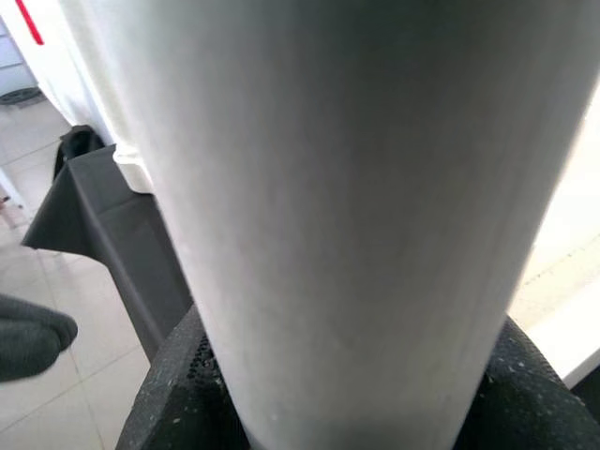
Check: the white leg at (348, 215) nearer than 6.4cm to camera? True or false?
true
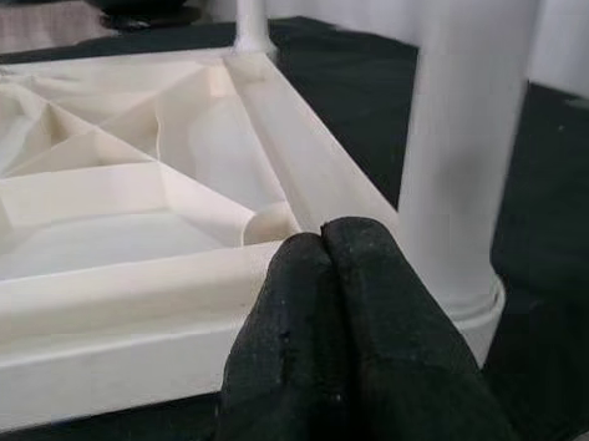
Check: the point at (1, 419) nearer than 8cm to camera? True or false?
false
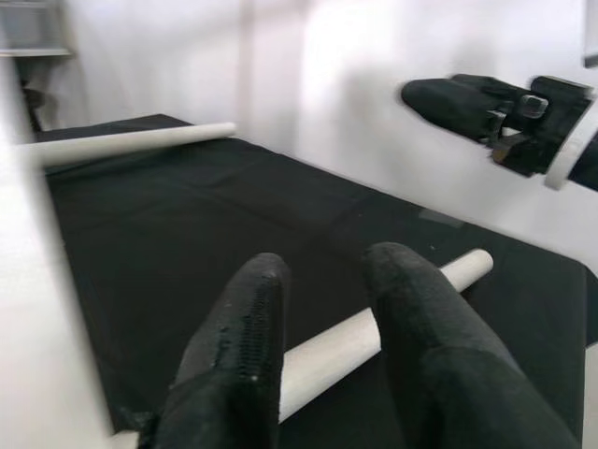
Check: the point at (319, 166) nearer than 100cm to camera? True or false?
true
